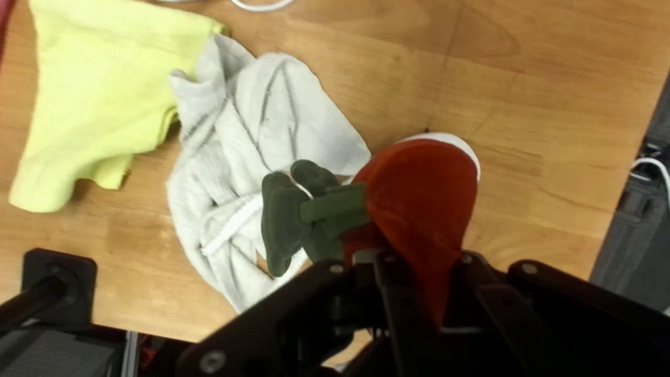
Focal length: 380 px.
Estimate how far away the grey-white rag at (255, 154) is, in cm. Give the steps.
Real size ≈ 20.4 cm
Edge pixels: (172, 221), (328, 96)
Size in the image = √((328 − 172)² + (221 − 96)²) = 200 px
Distance = focal length × real size ÷ size in the image = 380 × 20.4 ÷ 200 = 38.8 cm
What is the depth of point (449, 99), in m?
0.40
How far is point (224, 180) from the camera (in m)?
0.39
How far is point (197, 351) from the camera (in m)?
0.09
